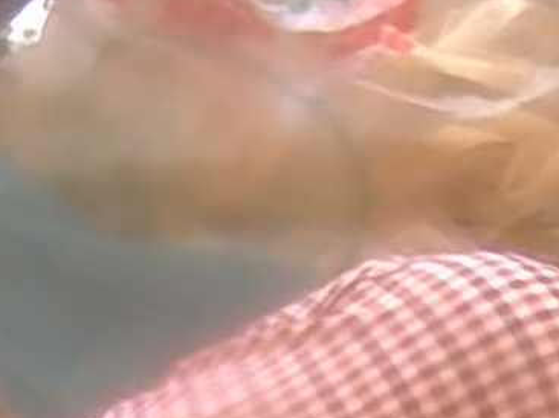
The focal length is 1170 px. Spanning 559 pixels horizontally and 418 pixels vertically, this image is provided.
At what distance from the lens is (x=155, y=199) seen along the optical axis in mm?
729

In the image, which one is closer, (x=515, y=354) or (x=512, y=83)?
(x=515, y=354)

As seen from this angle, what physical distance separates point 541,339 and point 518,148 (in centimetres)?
36.6

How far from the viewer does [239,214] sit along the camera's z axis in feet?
2.353

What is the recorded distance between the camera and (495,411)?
33.7 cm

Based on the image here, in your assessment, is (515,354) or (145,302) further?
(145,302)

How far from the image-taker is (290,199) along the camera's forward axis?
0.707m

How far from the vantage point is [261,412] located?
0.357m

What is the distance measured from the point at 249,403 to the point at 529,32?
1.469ft

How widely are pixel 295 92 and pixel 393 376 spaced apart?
0.382m

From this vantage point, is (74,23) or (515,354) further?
(74,23)

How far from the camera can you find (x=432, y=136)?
0.685m

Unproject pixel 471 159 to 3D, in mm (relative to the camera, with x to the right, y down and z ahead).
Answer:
(113, -29, 692)

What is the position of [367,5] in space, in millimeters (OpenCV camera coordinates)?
(53, -122, 700)

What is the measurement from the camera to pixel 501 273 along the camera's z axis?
0.362 metres

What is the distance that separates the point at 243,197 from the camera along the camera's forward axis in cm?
71.5

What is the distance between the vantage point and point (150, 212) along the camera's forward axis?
728mm

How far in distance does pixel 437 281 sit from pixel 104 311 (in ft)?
1.236

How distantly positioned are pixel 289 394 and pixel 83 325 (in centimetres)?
37.3

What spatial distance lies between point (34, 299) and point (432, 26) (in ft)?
0.984

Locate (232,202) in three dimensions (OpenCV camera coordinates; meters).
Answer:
(-0.029, -0.004, 0.718)
